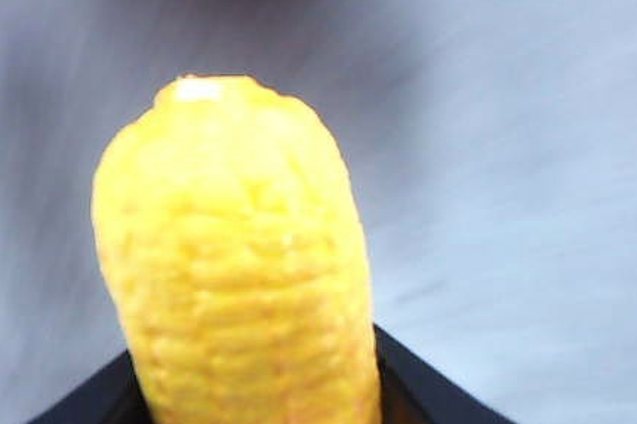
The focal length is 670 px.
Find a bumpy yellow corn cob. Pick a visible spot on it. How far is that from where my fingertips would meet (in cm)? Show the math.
Where the fingertips would meet: pixel (266, 346), depth ≈ 13.3 cm
Bumpy yellow corn cob: pixel (240, 313), depth ≈ 9.7 cm
Ahead = object depth - fingertip depth = 9.7 - 13.3 = -3.6 cm
Right of the fingertips ≈ -0.4 cm
Down from the fingertips ≈ -1.2 cm
Straight-line distance = √(ahead² + right² + down²) = √((-3.6)² + (-0.4)² + (-1.2)²) = 3.8 cm
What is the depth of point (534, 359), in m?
0.210
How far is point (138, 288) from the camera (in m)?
0.099
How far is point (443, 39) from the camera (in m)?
0.196
